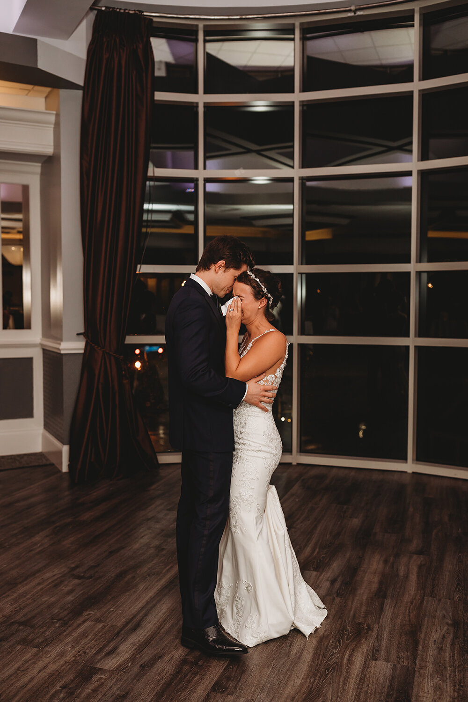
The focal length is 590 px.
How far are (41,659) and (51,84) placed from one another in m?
4.11

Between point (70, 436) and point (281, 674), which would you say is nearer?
point (281, 674)

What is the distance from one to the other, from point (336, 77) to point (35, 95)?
268cm

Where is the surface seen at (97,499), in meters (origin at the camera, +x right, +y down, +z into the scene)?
(-0.99, 1.07, 4.26)

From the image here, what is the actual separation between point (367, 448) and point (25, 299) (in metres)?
3.39

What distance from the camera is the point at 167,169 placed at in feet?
16.6

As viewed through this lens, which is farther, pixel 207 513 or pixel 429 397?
pixel 429 397

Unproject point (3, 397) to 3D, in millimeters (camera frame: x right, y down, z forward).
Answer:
(-2080, 415, 5320)

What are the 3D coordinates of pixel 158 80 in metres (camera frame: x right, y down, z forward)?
(-0.64, -2.32, 5.07)

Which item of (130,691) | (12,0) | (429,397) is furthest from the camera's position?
(429,397)

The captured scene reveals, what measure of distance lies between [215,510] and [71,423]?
9.13 feet

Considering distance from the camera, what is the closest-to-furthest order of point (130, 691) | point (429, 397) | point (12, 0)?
point (130, 691), point (12, 0), point (429, 397)

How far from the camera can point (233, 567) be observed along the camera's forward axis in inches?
100.0

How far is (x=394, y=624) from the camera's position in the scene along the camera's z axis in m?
2.61

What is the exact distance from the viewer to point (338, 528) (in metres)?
3.76

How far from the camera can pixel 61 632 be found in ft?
8.27

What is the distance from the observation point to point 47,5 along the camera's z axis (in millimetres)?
3914

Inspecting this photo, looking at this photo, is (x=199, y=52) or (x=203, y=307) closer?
(x=203, y=307)

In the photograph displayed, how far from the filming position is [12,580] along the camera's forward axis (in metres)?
3.01

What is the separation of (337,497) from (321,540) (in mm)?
844

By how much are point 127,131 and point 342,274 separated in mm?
2146

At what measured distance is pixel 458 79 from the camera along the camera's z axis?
4562 mm

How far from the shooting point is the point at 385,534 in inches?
144
